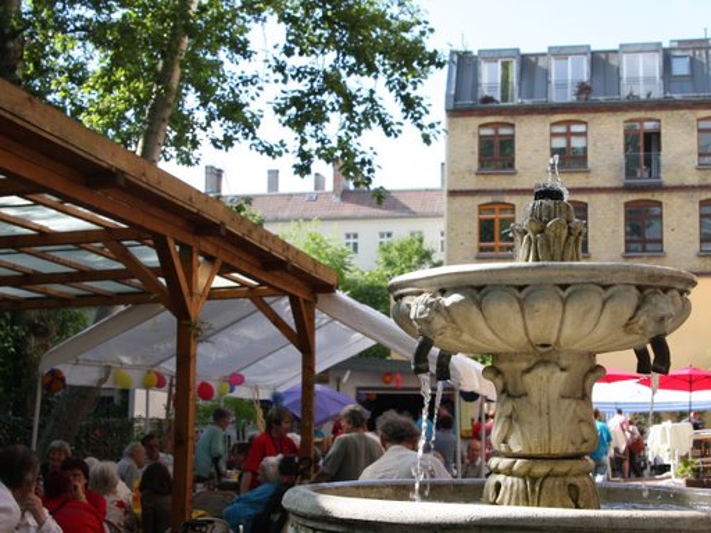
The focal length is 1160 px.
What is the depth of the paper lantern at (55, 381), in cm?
1356.2
